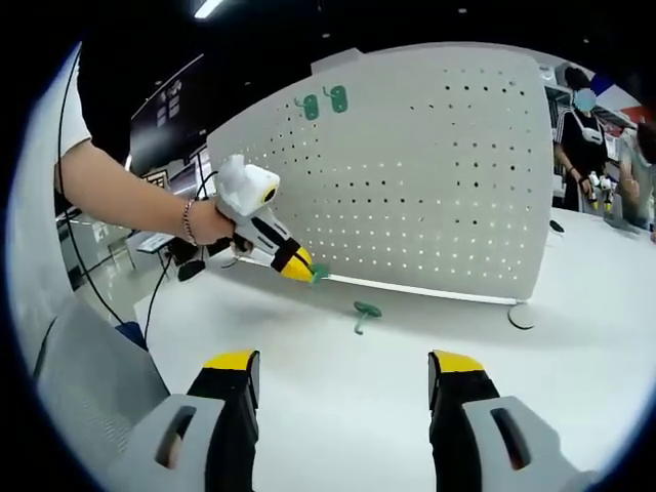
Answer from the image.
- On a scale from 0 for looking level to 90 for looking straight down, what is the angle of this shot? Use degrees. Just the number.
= 22
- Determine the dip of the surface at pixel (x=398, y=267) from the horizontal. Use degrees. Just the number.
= 90
